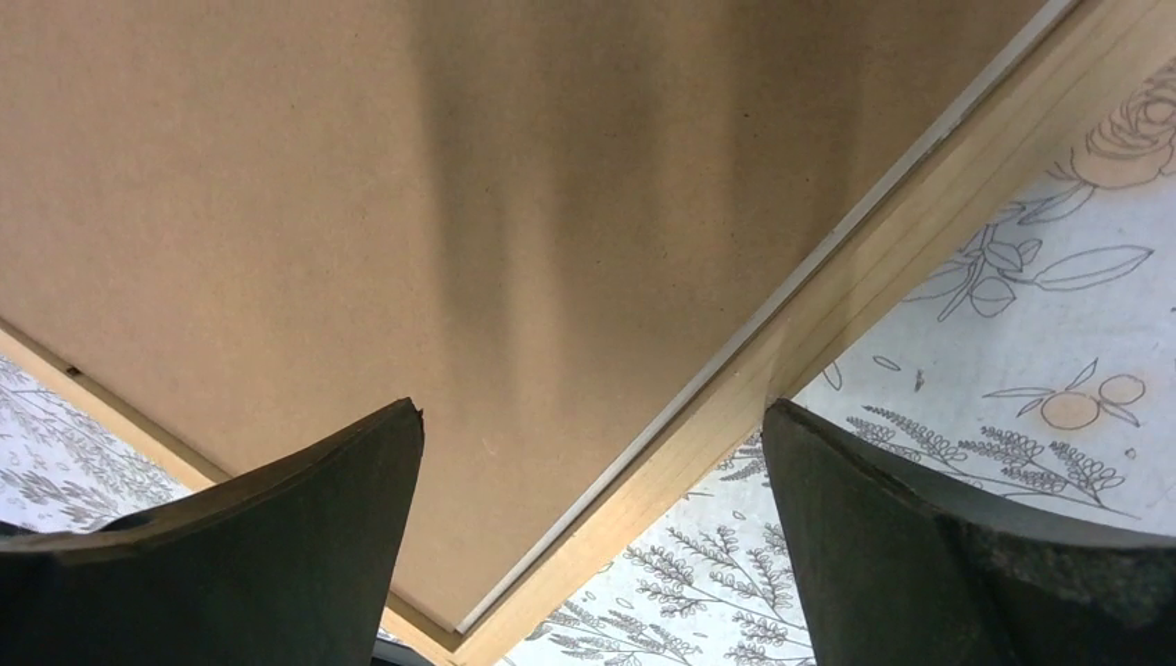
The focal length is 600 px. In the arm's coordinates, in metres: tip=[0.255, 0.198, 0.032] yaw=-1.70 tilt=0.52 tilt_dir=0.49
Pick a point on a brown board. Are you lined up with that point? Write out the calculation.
Brown board: at (468, 207)
Going straight down, the gripper lands at: (616, 372)
Gap right in the picture ~ -0.040 m
Gap up in the picture ~ 0.044 m
Picture right, in the arm's axes = (cos(yaw), sin(yaw)) = (cos(-1.70), sin(-1.70)) = (-0.129, -0.992)
Picture up, in the arm's axes = (-sin(yaw), cos(yaw)) = (0.992, -0.129)
Move = gap right * picture right + gap up * picture up = -0.040 * (-0.129, -0.992) + 0.044 * (0.992, -0.129) = (0.049, 0.034) m
Target = tip + move = (0.255, 0.198) + (0.049, 0.034) = (0.304, 0.232) m
Length of the move = sqrt(0.049**2 + 0.034**2) = 0.060 m
Lined up (within 0.02 m)? 0.060 >= 0.02, so no
